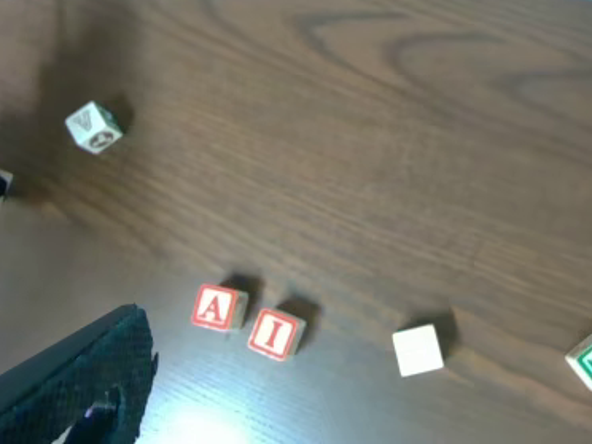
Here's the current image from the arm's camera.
left or right of the gripper, the cube located at (x=279, y=327)?

Left.

hmm, the block located at (x=416, y=342)... left of my hand or right?

Right.

How far is the block located at (x=416, y=342) from where the picture was taken? Roughly is fine. Say it as you would aloud.

Thirty-seven centimetres.

Teleop check — nudging the hand 10 centimetres forward, would it still be short of the cube located at (x=279, y=327)?

Yes.

